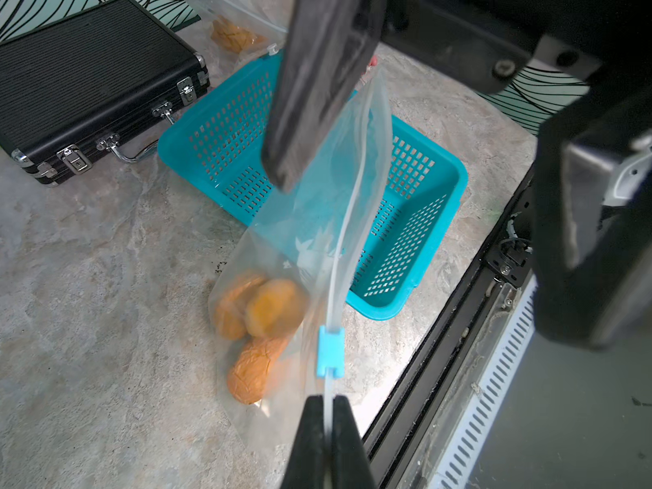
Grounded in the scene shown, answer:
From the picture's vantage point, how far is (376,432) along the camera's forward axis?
1.150 feet

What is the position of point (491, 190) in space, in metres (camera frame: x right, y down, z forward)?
(0.316, -0.095, 0.529)

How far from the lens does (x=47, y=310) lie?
0.342 meters

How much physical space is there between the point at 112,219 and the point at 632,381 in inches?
32.61

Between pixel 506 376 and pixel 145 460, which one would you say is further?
pixel 506 376

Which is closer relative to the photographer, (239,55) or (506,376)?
(506,376)

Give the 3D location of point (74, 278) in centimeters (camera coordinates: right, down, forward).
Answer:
(-33.6, 4.3, 36.1)

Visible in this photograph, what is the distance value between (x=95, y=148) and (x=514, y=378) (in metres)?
0.698

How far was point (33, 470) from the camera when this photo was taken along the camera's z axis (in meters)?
0.286

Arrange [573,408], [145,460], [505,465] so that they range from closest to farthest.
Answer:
[145,460] < [505,465] < [573,408]

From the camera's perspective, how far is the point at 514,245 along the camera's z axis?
47.4 cm

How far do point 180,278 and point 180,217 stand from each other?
9.1 cm

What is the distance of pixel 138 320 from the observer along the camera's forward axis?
1.163 ft

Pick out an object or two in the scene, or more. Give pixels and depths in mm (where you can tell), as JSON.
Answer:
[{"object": "blue slider", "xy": [331, 351], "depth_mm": 88}, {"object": "clear zipper bag", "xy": [317, 237]}]

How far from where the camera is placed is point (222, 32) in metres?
0.487

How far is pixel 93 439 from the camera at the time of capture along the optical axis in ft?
0.994

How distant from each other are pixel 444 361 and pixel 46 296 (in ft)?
1.792

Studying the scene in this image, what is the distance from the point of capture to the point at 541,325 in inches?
3.12
